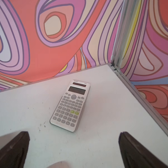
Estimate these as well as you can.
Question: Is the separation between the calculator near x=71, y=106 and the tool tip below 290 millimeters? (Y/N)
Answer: Y.

